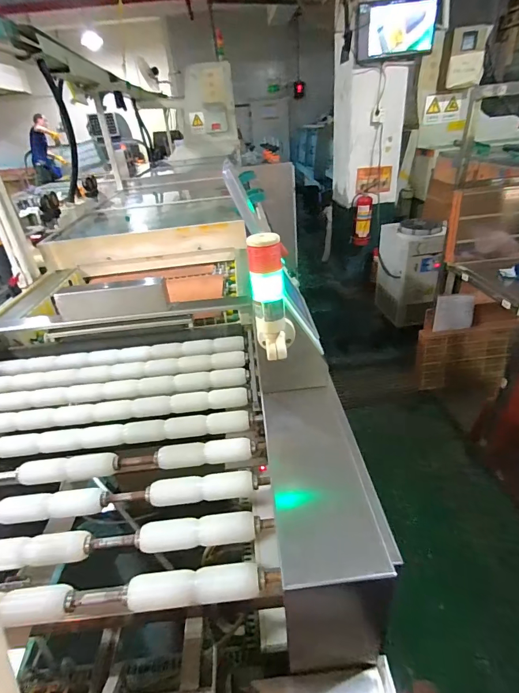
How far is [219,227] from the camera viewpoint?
62.59 inches

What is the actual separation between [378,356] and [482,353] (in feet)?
1.976

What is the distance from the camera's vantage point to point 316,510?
0.523 metres

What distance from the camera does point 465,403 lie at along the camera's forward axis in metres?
1.907

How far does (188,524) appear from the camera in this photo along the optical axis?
58.3 cm

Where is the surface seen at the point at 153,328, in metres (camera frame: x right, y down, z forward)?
(-0.329, -0.055, 1.139)

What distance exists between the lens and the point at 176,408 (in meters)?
0.834

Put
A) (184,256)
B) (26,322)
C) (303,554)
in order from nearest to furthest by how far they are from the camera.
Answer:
(303,554)
(26,322)
(184,256)

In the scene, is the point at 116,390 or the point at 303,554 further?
the point at 116,390

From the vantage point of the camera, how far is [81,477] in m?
0.743

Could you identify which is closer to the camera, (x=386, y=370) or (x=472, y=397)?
(x=472, y=397)

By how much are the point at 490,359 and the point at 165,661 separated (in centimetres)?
220.0

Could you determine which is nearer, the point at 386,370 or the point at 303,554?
the point at 303,554

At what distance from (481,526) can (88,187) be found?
2916 mm

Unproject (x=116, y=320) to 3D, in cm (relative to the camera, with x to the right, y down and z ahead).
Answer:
(-43.8, -7.9, 112.4)

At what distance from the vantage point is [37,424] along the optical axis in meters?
0.842

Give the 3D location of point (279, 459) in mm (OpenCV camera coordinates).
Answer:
(34, 191, 620)

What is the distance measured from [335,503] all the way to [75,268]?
61.29 inches

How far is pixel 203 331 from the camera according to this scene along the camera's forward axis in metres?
1.139

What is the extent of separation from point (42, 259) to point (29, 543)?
138.9 centimetres

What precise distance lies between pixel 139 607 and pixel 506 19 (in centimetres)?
219.1

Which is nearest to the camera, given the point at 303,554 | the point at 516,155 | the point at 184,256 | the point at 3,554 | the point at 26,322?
the point at 303,554

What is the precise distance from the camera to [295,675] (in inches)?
22.52
